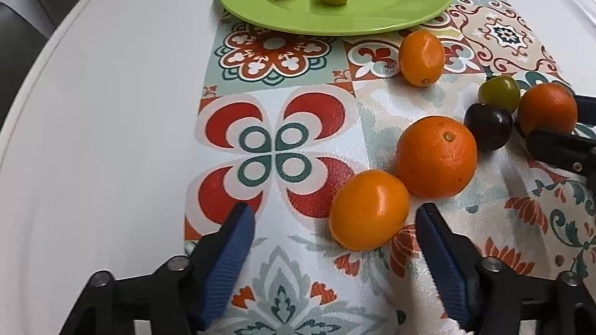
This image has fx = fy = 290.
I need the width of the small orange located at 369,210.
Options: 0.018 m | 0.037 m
0.037 m
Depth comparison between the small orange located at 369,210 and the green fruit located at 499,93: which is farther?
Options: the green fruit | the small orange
the green fruit
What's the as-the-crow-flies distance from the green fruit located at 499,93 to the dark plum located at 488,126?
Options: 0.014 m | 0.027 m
0.027 m
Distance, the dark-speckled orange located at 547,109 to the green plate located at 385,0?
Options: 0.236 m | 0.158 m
0.158 m
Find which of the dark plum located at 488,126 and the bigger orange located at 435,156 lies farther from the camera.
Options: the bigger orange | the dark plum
the dark plum
